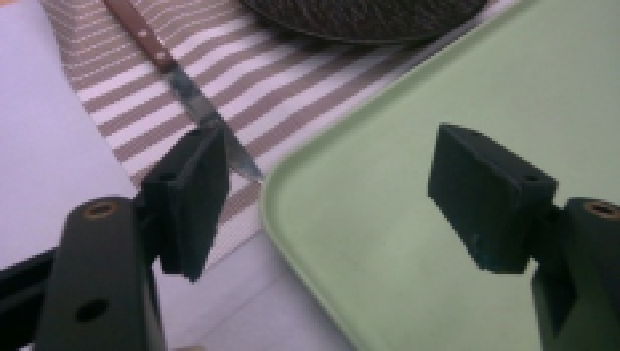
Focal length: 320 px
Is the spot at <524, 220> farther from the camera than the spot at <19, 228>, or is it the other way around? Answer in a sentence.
That's the spot at <19, 228>.
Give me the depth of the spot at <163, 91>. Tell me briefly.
Looks like 20.4 centimeters.
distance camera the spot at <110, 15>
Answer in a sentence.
It's roughly 24.0 centimeters from the lens.
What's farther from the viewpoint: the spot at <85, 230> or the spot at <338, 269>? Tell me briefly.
Farther: the spot at <338, 269>
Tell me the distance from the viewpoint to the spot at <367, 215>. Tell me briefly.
Somewhere near 16.0 centimeters.
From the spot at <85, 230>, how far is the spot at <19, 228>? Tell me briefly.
About 13.7 centimeters.
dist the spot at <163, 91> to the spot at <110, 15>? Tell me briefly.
9.6 centimeters
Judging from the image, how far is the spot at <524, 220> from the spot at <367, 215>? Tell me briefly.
approx 8.7 centimeters
